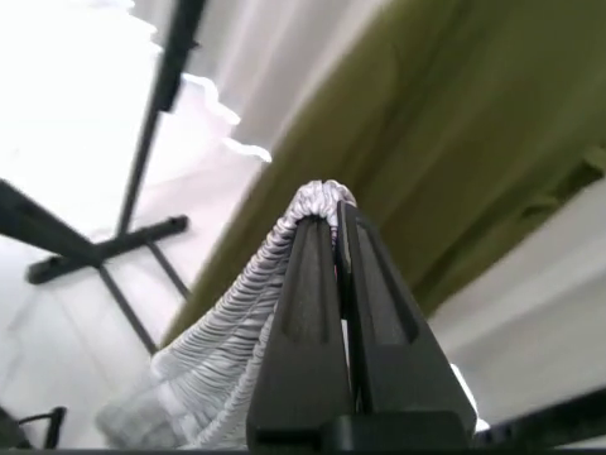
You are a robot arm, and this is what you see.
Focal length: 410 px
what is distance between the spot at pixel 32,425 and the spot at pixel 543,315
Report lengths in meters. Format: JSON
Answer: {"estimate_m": 1.146}
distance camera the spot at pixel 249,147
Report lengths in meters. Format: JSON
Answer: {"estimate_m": 1.467}
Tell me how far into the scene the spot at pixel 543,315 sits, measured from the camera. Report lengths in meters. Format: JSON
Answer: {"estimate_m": 1.027}
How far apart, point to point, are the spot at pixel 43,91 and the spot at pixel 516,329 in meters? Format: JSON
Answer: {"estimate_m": 1.508}
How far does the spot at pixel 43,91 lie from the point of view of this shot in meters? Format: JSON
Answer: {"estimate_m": 1.209}
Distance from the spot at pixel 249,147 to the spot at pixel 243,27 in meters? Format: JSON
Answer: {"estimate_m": 0.393}
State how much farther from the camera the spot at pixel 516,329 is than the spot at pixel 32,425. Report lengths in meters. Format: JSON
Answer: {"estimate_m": 0.348}
